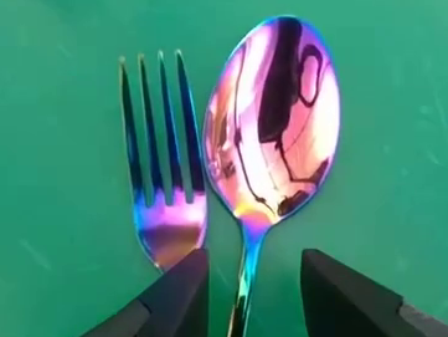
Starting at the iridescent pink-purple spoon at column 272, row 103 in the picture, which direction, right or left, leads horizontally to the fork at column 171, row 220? left
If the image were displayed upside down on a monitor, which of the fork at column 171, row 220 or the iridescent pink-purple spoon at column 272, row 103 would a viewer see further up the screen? the fork
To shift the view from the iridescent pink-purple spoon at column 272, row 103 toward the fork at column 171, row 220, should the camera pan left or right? left
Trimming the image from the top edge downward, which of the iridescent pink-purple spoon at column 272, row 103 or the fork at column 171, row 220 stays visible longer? the fork
